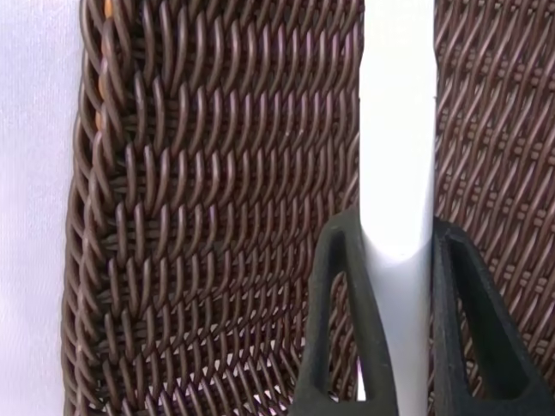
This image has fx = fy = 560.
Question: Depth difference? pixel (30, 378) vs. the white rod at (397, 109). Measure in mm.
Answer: 63 mm

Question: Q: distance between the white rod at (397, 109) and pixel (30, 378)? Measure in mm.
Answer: 164 mm

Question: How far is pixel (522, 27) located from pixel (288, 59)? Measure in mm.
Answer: 78 mm

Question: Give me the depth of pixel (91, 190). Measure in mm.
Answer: 170 mm

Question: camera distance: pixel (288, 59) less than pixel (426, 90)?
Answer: no

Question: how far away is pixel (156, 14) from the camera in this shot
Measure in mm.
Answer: 158 mm

